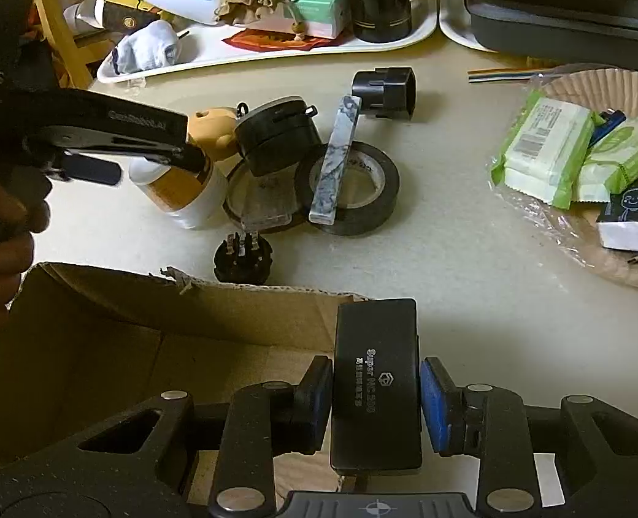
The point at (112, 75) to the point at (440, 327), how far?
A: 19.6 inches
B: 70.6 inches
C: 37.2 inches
A

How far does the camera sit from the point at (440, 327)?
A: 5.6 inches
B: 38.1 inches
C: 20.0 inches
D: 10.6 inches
D

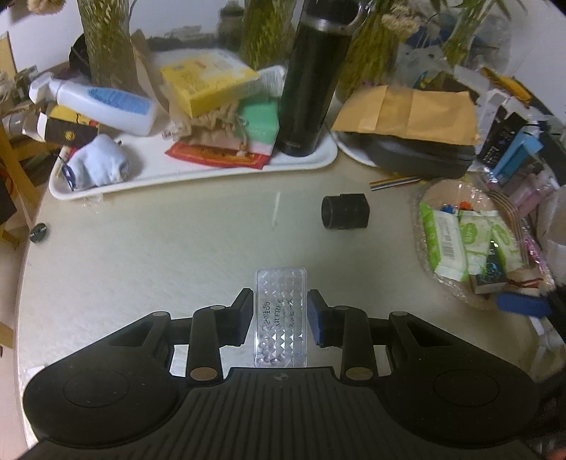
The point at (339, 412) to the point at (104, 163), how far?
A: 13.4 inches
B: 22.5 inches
A

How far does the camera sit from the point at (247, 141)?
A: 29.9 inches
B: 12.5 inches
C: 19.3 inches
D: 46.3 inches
B

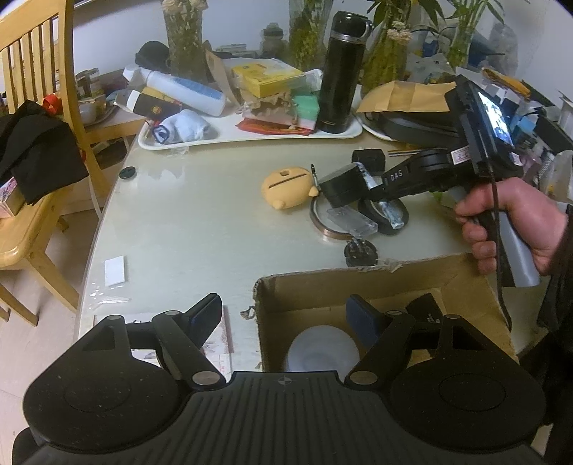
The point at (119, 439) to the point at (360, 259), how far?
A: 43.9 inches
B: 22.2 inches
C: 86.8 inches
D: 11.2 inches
D

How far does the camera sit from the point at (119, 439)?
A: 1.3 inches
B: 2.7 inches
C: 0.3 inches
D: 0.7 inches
A

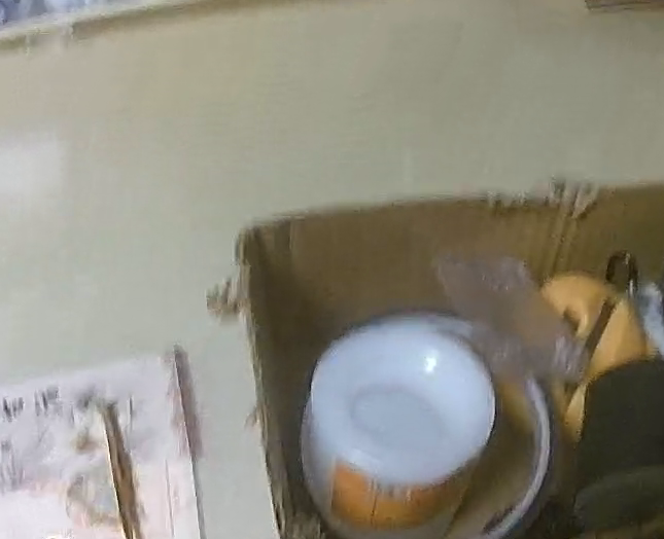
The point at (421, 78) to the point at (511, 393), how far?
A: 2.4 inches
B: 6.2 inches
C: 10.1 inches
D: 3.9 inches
C

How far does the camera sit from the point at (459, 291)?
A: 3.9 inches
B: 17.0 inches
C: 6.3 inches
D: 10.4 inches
D

